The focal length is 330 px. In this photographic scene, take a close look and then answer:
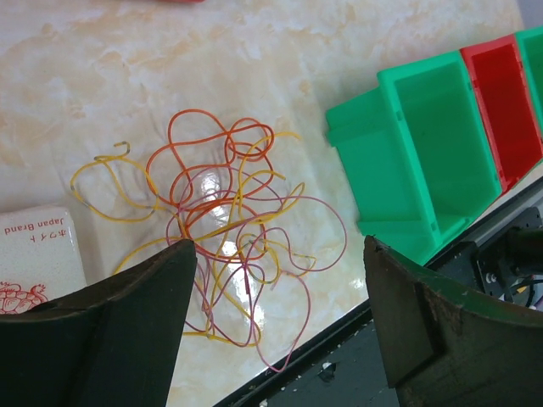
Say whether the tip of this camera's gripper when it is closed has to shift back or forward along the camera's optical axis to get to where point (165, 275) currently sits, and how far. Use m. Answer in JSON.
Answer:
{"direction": "back", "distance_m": 0.039}

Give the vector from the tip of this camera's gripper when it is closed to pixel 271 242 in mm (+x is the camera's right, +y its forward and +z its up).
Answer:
(-5, 120, -12)

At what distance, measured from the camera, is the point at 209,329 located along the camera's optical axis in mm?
237

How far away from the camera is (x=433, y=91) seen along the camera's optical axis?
0.320m

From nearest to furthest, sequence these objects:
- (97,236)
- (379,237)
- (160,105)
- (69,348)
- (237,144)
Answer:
1. (69,348)
2. (97,236)
3. (160,105)
4. (237,144)
5. (379,237)

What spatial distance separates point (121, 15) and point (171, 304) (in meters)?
0.206

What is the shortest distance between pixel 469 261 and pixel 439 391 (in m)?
0.394

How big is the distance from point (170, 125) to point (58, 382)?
0.193 meters

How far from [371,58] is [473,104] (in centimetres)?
11.4

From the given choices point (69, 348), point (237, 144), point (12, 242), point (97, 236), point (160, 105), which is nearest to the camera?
point (69, 348)

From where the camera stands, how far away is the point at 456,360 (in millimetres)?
70

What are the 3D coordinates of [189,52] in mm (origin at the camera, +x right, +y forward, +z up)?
(-64, 245, 113)

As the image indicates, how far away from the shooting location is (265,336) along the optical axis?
0.260 metres

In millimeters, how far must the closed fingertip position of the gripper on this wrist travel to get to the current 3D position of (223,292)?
113

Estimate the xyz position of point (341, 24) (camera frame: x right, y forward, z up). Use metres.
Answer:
(0.066, 0.332, 0.182)

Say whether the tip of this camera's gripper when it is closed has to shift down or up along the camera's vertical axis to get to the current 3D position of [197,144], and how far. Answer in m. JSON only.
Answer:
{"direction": "up", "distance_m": 0.063}

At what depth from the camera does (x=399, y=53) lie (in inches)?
14.82

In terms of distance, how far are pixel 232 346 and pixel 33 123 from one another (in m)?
0.195

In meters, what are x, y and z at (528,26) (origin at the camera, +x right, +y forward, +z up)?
(0.454, 0.591, 0.319)

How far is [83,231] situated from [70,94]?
0.085 metres

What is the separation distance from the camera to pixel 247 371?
249 millimetres

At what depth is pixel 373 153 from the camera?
277 mm

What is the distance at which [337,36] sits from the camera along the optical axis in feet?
1.074

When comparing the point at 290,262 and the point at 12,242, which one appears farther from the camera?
the point at 290,262

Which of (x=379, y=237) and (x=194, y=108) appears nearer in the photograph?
(x=194, y=108)

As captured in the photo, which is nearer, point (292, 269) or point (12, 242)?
point (12, 242)

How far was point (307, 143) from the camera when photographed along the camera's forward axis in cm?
29.6
